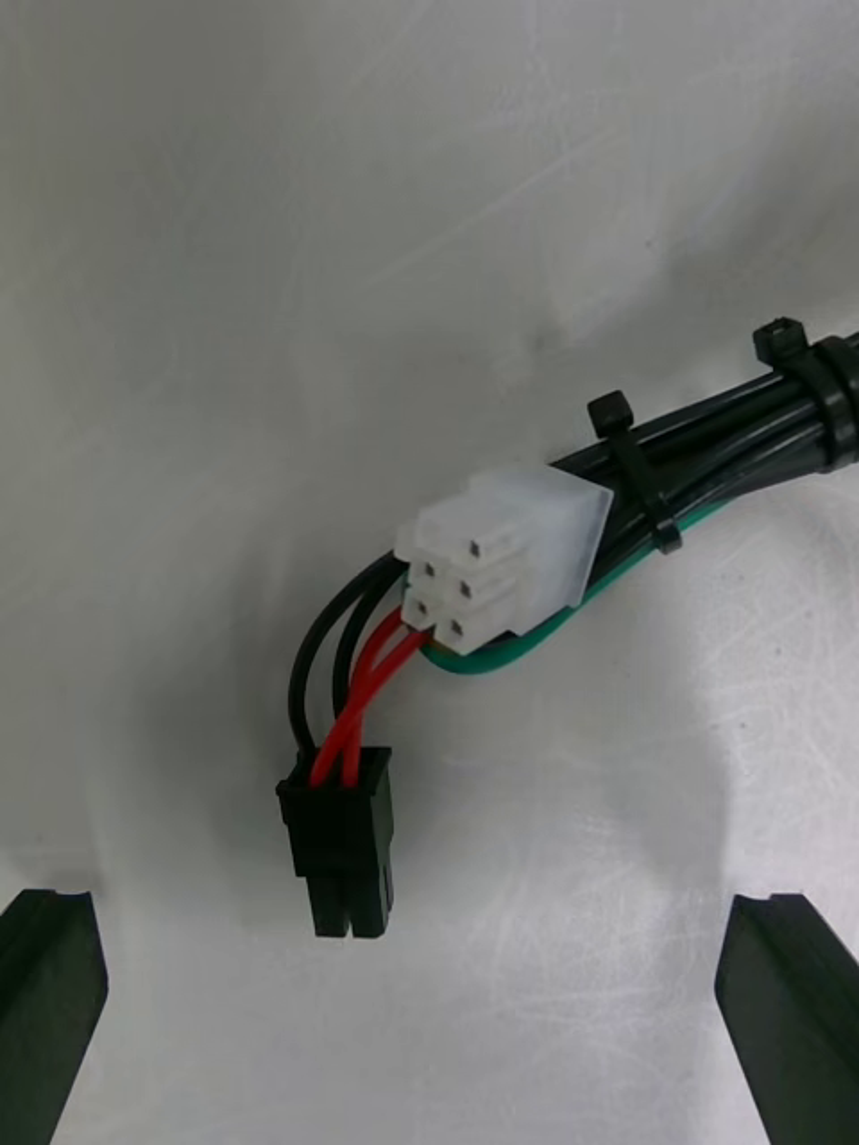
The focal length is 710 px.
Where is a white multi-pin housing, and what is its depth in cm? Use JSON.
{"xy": [500, 557], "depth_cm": 6.3}
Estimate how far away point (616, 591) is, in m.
0.102
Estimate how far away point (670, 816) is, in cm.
11.2
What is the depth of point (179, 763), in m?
0.106
